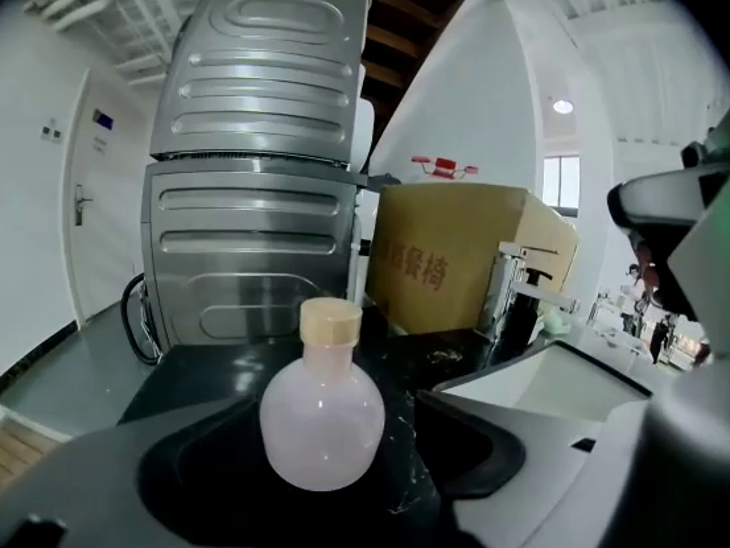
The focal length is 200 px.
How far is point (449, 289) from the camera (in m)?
0.439
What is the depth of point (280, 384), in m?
0.101
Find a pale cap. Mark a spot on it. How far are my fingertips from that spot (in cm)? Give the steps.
Where the fingertips would meet: pixel (355, 388), depth: about 11.0 cm
Pale cap: pixel (330, 321), depth: about 9.6 cm
Forward = object depth - fingertip depth = 9.6 - 11.0 = -1.4 cm
Right of the fingertips: about -1.3 cm
Down from the fingertips: about -4.2 cm
Straight-line distance = sqrt(forward^2 + right^2 + down^2) = sqrt((-1.4)^2 + (-1.3)^2 + (-4.2)^2) = 4.6 cm
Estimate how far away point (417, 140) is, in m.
1.248
